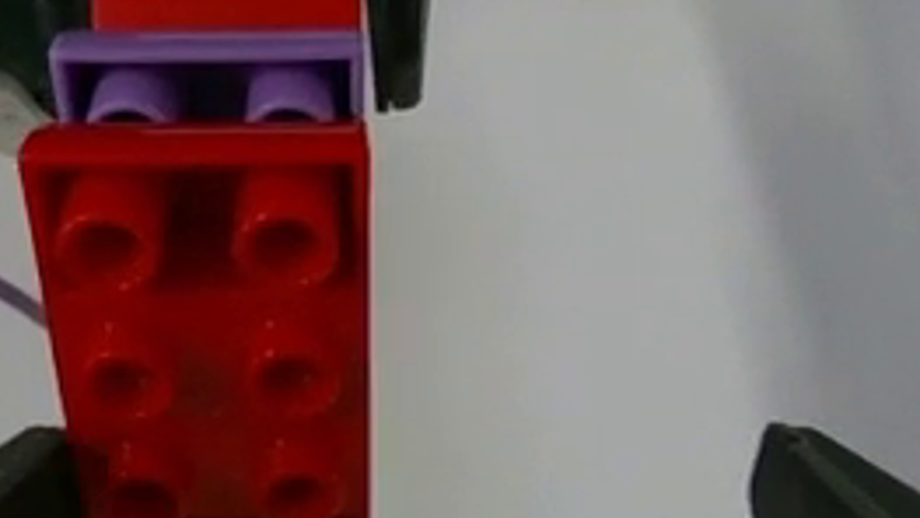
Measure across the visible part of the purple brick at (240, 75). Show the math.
True size ≈ 3.1 cm
Endpoints: (54, 75), (362, 75)
Size in pixels = 362 - 54 = 308 px
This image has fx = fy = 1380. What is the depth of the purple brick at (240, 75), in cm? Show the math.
Depth = focal length * true size / size in pixels = 1380 * 3.1 / 308 = 13.9 cm
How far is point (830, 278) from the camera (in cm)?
39.6
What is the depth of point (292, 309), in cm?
12.9
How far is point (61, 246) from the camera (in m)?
0.123
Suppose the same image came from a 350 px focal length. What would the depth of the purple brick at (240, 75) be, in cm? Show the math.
Depth = focal length * true size / size in pixels = 350 * 3.1 / 308 = 3.5 cm
